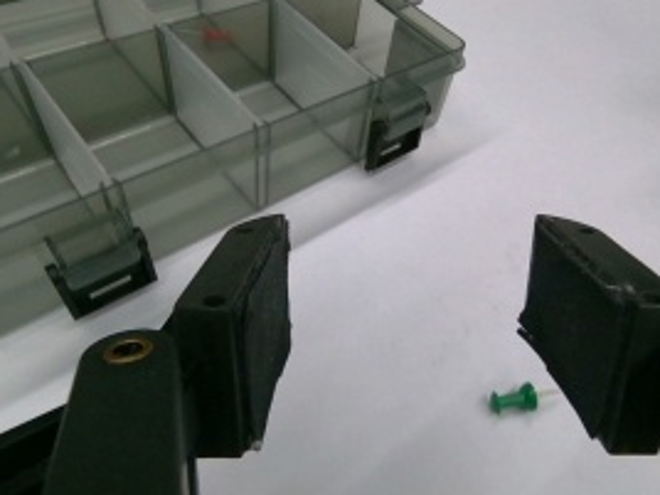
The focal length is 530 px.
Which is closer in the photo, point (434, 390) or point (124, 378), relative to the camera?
point (124, 378)

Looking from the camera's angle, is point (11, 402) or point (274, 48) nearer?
point (11, 402)

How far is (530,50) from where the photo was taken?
0.292 meters

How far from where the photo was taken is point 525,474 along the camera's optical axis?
151 millimetres

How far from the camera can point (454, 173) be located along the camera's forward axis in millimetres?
226

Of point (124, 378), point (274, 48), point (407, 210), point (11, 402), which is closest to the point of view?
point (124, 378)

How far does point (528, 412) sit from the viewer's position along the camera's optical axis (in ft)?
0.534

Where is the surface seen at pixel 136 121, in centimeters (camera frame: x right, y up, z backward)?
(-7.6, 5.0, -21.8)

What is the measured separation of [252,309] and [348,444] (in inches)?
3.44

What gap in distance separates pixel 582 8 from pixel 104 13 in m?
0.278

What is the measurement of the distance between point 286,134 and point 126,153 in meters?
0.072

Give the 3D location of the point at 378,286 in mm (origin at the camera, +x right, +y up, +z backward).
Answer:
(17, -14, -186)

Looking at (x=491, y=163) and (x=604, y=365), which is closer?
(x=604, y=365)

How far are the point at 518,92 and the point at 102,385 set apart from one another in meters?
0.254

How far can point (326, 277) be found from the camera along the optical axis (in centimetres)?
18.6

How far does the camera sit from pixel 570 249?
8.8 centimetres

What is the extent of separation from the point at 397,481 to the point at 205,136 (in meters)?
0.140

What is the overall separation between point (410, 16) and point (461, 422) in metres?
0.166

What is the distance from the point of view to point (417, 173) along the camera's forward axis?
223mm

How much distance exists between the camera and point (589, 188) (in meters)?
0.230

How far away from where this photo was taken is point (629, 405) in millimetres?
75

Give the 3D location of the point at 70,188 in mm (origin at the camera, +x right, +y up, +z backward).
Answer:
(-91, 21, -197)

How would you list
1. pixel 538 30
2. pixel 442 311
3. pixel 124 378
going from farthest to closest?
pixel 538 30, pixel 442 311, pixel 124 378
